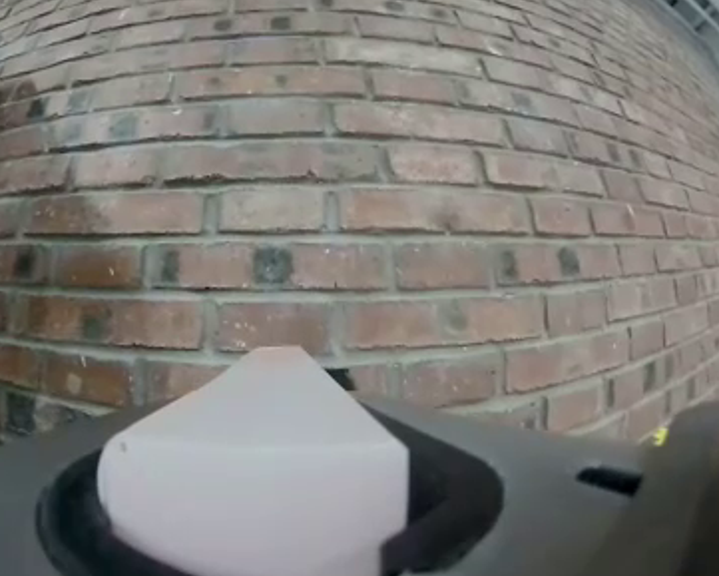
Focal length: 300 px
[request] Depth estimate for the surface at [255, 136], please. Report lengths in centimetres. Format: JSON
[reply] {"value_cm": 28.9}
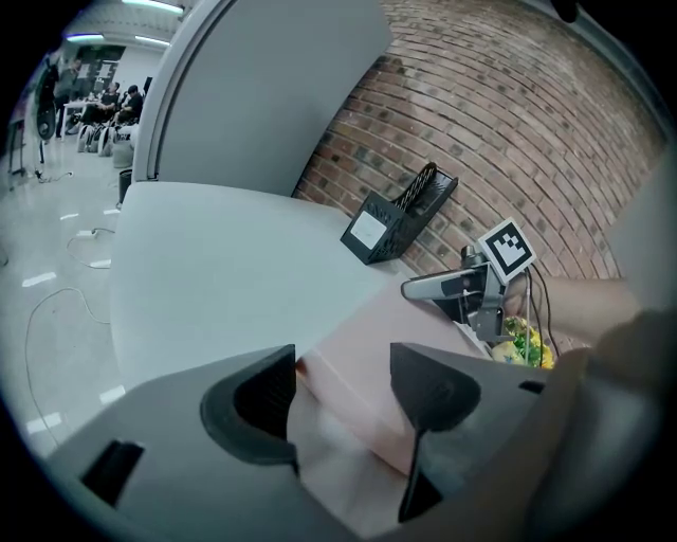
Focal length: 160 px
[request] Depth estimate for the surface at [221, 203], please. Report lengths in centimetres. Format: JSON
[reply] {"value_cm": 21.3}
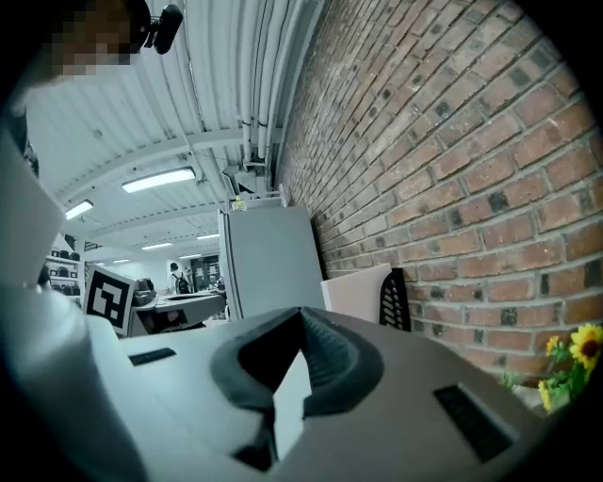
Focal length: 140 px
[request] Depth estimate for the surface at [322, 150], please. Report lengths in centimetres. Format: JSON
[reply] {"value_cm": 71.5}
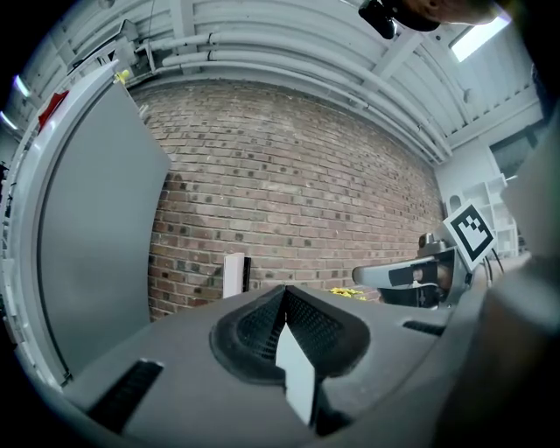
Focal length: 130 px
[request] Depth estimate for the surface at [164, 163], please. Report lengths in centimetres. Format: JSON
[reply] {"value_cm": 49.1}
